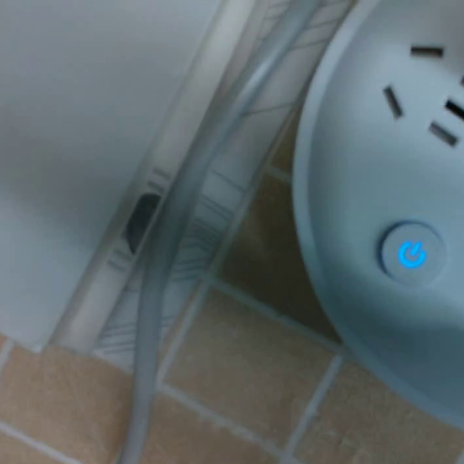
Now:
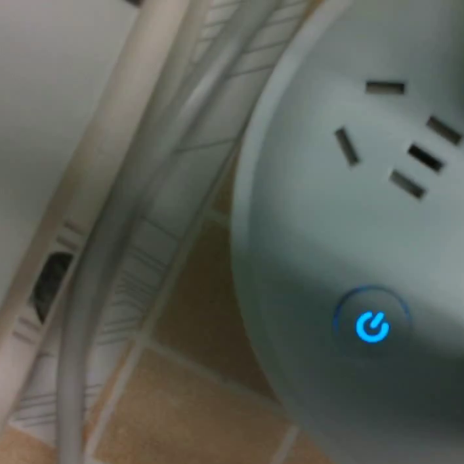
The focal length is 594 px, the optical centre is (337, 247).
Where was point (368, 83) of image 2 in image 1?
[412, 48]
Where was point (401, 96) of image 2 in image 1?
[439, 60]
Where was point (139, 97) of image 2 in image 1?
[220, 62]
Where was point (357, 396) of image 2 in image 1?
[397, 316]
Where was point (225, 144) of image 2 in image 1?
[284, 108]
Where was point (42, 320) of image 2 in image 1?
[133, 252]
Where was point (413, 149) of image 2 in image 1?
[448, 104]
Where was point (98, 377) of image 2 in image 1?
[171, 310]
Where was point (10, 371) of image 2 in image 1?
[104, 294]
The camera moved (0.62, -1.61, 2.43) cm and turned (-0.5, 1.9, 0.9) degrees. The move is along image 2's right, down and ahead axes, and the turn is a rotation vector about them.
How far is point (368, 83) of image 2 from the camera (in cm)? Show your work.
Same point in image 1: (412, 48)
Lens distortion: small
Without the rotation = (412, 48) rotated by (0.5, -1.9, -0.9) degrees = (389, 42)
Disparity in y = 42 - 83 = -41 px
Pixels from centre = 42 - 247 = -205 px
Depth = (focal length * move down - pixels from centre * move ahead) / disparity = (594 * (-1.61) - (-205) * 2.43) / (-41) = (-956.34 - (-498.15)) / (-41) = -458.19 / (-41) = 11.2 cm
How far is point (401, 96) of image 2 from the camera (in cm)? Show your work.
Same point in image 1: (439, 60)
Lens distortion: small
Without the rotation = (439, 60) rotated by (0.5, -1.9, -0.9) degrees = (416, 54)
Disparity in y = 54 - 96 = -42 px
Pixels from centre = 54 - 247 = -193 px
Depth = (focal length * move down - pixels from centre * move ahead) / disparity = (594 * (-1.61) - (-193) * 2.43) / (-42) = (-956.34 - (-468.99)) / (-42) = -487.35 / (-42) = 11.6 cm
